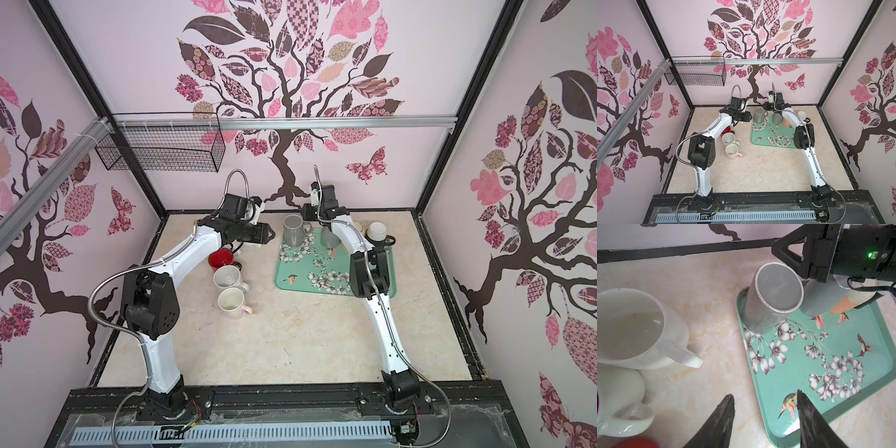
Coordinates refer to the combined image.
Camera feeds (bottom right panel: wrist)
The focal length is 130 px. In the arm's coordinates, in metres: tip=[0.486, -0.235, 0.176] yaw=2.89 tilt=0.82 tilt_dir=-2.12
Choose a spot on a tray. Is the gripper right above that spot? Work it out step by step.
Tray: pixel (835, 340)
Where the gripper would land: (739, 385)
Offset right in the picture ≈ 0.247 m
Offset up in the picture ≈ 0.099 m
Picture right, in the arm's axes = (cos(yaw), sin(yaw)) = (cos(2.89), sin(2.89)) = (-0.969, 0.249)
Picture up, in the arm's axes = (-sin(yaw), cos(yaw)) = (-0.249, -0.969)
Move = offset right · picture right + offset up · picture up = 0.247 · (-0.969, 0.249) + 0.099 · (-0.249, -0.969) = (-0.264, -0.034) m
New position = tip + move = (0.486, -0.235) + (-0.264, -0.034) = (0.222, -0.269) m
Distance to move = √((-0.264)² + (-0.034)²) = 0.266 m
Lined up (within 0.02 m)? 0.266 ≥ 0.02, so no
